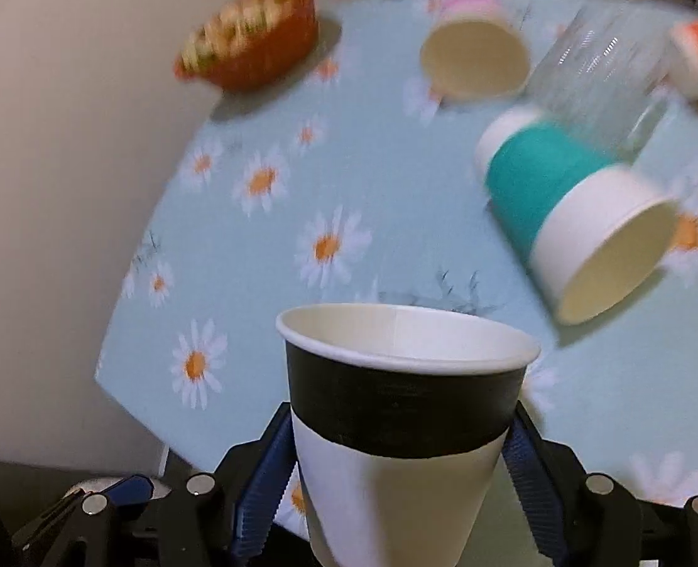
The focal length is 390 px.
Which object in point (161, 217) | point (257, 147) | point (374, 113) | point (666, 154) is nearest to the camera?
point (666, 154)

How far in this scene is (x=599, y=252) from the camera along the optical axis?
0.12m

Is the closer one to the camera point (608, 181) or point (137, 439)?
point (608, 181)

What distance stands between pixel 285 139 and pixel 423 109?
124mm

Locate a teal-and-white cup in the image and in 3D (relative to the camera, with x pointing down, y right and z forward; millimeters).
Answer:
[572,218], at (-26, 82, 125)

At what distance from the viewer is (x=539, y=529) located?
0.07m

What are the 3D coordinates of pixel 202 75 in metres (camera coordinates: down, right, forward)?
(-0.213, -0.155, 0.333)

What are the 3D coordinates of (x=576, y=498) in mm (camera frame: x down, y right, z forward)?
(45, 47, 62)

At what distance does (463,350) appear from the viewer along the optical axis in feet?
0.45

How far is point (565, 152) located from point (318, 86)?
26.8 cm

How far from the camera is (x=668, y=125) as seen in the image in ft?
0.58

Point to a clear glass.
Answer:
(604, 80)

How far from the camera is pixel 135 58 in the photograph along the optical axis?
529mm

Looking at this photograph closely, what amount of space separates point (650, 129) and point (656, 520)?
24.2 centimetres

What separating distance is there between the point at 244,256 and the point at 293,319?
0.19m

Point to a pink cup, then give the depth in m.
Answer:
[475,51], 0.208 m

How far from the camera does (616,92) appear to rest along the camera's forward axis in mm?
151

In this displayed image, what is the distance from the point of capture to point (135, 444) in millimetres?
659

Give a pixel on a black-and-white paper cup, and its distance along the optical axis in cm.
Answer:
(396, 450), 7.7 cm

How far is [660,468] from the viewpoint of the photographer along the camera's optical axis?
0.399 feet

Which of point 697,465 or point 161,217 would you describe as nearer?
point 697,465
